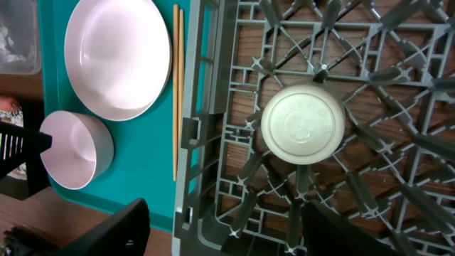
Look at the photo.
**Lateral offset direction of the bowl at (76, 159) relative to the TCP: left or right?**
left

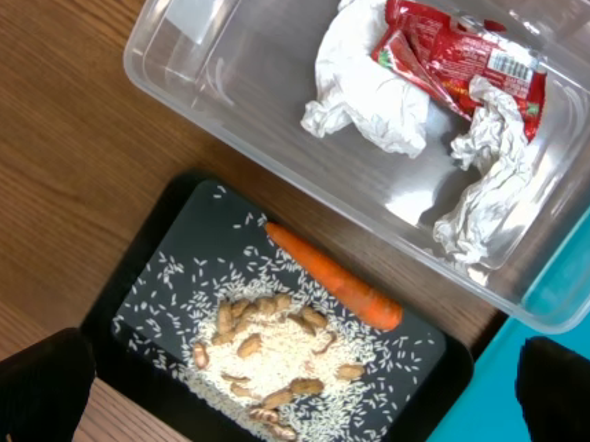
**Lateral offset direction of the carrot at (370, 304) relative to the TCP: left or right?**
right

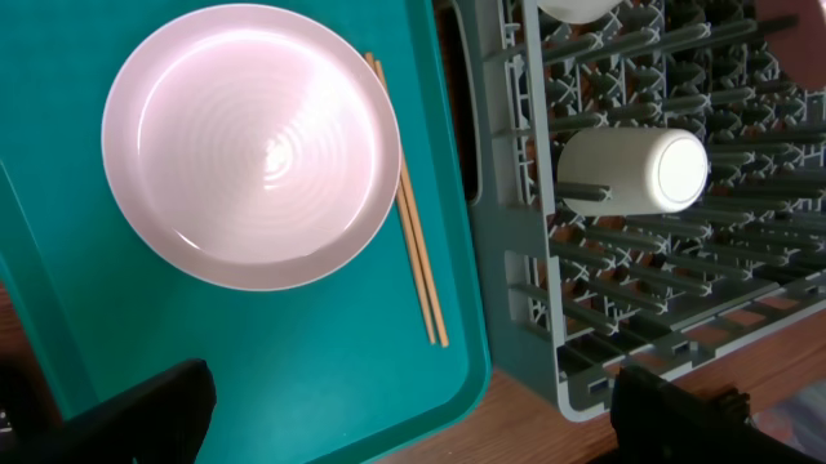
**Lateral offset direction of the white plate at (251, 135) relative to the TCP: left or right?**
left

